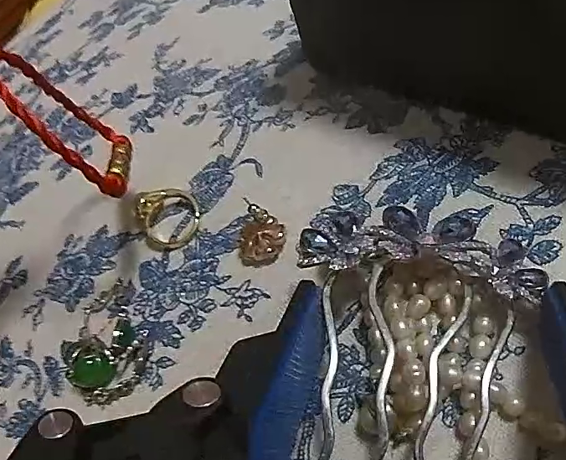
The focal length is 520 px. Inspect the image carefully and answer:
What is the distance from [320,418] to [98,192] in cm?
12.4

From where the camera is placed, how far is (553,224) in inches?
5.08

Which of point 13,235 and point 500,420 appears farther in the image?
point 13,235

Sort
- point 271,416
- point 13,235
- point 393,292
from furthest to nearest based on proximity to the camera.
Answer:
point 13,235, point 393,292, point 271,416

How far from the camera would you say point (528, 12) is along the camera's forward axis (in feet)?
0.363

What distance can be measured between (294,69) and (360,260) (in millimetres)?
98

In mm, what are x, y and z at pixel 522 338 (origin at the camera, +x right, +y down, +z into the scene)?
(57, 28, 115)

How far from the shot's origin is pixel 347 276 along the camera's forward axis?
5.41 inches

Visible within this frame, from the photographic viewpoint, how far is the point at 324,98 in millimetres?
184

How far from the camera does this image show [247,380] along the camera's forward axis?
0.291 feet

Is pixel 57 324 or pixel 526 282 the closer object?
pixel 526 282

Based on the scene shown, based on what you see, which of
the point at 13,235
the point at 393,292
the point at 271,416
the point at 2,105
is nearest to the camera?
the point at 271,416

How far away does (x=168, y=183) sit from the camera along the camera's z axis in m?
0.185

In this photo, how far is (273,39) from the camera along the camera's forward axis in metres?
0.216

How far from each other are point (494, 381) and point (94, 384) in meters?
0.114

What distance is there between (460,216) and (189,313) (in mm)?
85

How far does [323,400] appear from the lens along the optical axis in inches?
4.94

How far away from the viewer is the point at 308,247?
0.492ft

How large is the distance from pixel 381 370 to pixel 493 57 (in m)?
0.091

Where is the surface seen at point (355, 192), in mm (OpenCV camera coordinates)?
(22, -12, 157)

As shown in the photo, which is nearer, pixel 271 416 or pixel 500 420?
pixel 271 416

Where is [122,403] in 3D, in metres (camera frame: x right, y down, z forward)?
(-0.050, 0.051, 0.143)

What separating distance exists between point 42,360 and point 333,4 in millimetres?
154
